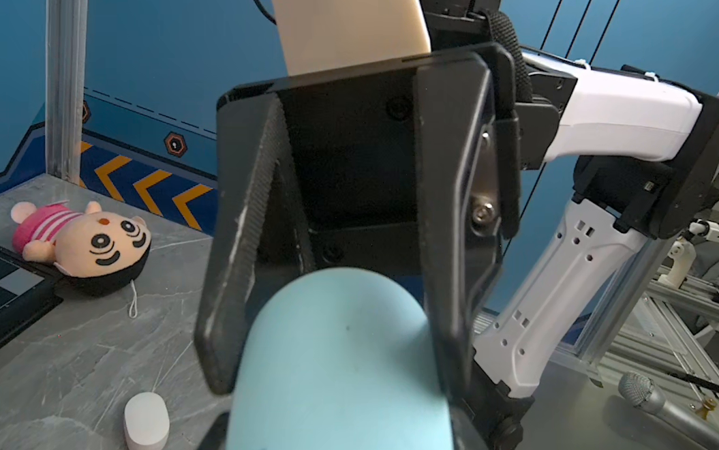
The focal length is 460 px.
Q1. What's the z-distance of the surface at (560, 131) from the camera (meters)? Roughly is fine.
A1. 0.29 m

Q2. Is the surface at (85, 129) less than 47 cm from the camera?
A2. no

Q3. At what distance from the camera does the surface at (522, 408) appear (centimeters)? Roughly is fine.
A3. 50 cm

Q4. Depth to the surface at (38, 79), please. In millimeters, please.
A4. 751 mm

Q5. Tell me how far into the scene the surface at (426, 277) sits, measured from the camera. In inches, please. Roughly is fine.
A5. 4 in

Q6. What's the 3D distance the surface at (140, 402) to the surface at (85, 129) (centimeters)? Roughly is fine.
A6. 57 cm

